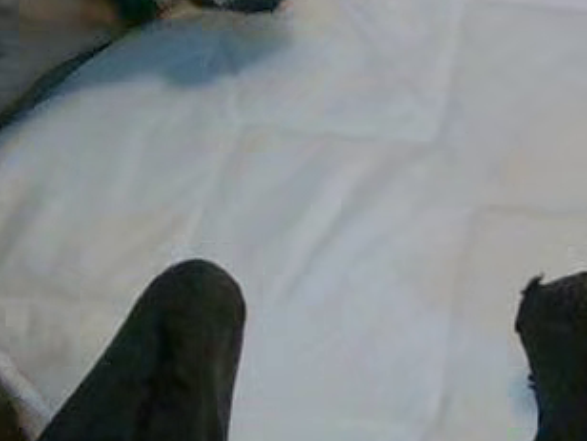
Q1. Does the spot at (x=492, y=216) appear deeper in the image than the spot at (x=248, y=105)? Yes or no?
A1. no

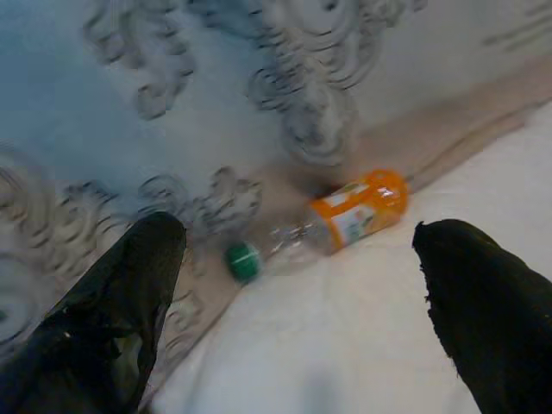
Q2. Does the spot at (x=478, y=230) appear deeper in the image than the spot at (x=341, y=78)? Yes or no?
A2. no

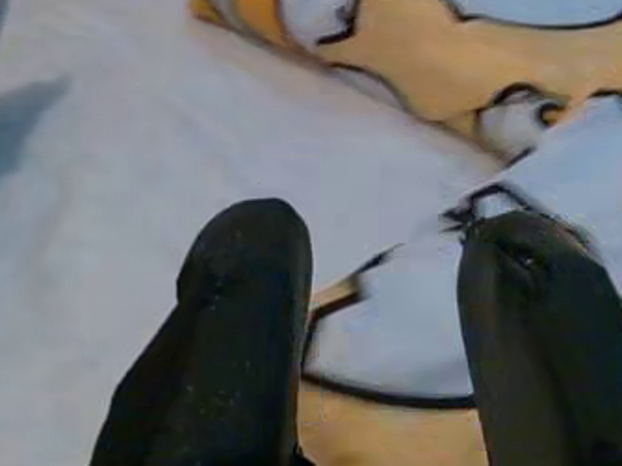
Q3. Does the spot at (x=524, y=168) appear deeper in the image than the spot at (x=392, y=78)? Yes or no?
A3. no

